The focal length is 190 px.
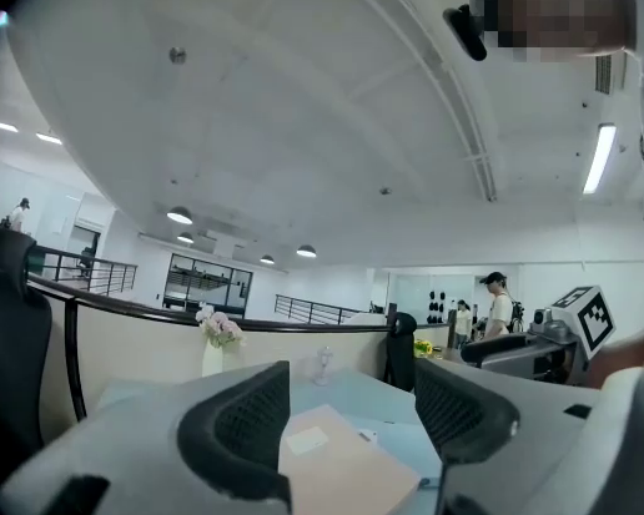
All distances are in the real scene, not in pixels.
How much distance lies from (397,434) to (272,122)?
3.472 meters

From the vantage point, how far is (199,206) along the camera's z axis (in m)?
5.006

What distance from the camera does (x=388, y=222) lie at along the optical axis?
4.189m

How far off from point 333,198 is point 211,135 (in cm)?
275.9

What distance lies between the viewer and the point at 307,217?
523.7 centimetres

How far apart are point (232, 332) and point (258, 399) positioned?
651 millimetres

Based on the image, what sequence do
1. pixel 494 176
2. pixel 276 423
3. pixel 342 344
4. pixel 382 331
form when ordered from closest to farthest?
pixel 276 423, pixel 342 344, pixel 382 331, pixel 494 176

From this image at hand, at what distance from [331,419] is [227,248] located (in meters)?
6.549

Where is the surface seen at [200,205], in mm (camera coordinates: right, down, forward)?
(-3489, -1503, 4938)

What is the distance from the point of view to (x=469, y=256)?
272.3cm

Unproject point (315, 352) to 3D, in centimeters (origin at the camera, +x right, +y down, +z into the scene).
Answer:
(-4.6, 49.7, 91.9)

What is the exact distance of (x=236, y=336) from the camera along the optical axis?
610 millimetres

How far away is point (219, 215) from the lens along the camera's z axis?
217.66 inches

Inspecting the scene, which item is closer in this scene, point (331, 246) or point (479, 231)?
point (479, 231)

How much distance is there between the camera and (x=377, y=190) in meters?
3.660

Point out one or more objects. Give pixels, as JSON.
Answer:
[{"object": "tan folder", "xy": [342, 476]}]

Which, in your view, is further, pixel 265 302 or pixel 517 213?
pixel 265 302

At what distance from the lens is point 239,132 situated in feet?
8.960
